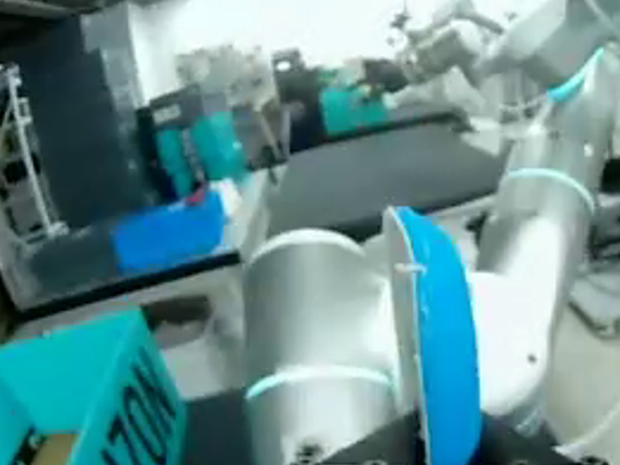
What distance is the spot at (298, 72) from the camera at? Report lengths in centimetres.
approx. 594.4 cm
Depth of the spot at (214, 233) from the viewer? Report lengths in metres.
approx. 1.415 m
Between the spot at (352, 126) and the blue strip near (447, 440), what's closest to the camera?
the blue strip near (447, 440)
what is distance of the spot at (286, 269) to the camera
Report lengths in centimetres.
approx. 35.1 cm
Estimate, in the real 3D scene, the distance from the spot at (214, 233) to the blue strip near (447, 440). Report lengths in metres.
approx. 1.356 m
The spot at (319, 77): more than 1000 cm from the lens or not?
no
